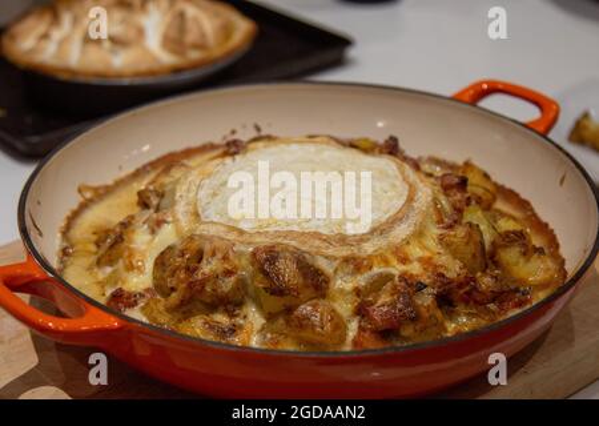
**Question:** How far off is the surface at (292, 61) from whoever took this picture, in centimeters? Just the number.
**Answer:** 101.8

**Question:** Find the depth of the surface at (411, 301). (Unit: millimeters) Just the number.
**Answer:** 589

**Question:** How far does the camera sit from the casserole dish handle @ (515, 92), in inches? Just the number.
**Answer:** 29.8

